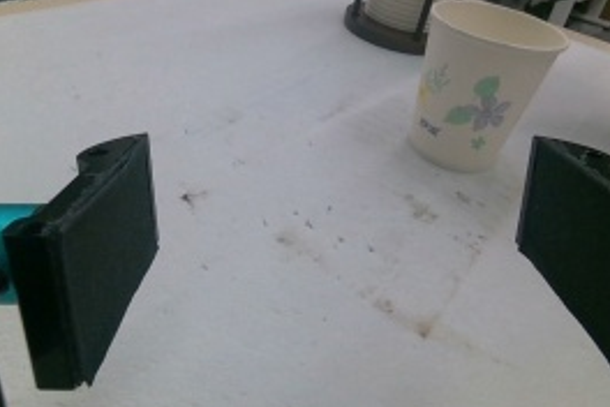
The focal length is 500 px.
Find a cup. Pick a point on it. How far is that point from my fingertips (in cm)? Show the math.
Where the fingertips would meet: at (336, 192), depth ≈ 11.4 cm
Cup: at (495, 49), depth ≈ 24.3 cm
Ahead = object depth - fingertip depth = 24.3 - 11.4 = 12.9 cm
Right of the fingertips ≈ 8.9 cm
Down from the fingertips ≈ -6.1 cm
Straight-line distance = √(ahead² + right² + down²) = √(12.9² + 8.9² + (-6.1)²) = 16.8 cm
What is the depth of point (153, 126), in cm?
28.2
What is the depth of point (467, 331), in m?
0.20
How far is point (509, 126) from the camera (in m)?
0.27
